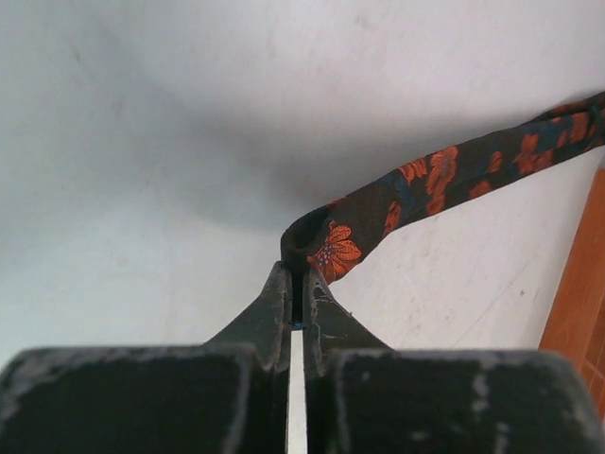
Q1. Calculate the distance from the surface at (x=110, y=308) to the surface at (x=129, y=338). [inches]
A1. 0.6

Q2. The surface at (x=230, y=34) and the surface at (x=453, y=398): which is further from the camera?
A2. surface at (x=230, y=34)

Q3. Estimate how far from the lens the surface at (x=542, y=261) is. [inches]
A3. 18.4

Q4. Tell me how far into the scene the surface at (x=129, y=338) sits, measured from the camera. [inches]
A4. 6.4

Q5. The surface at (x=271, y=102) is it farther from camera than the surface at (x=51, y=69)? Yes or no?
A5. yes

Q6. what's the real distance the surface at (x=230, y=34) to the surface at (x=271, y=102)
[inches]
A6. 1.3

Q7. How far away does the surface at (x=110, y=308) sit from the point where this was shot (inches)?
A7. 6.2

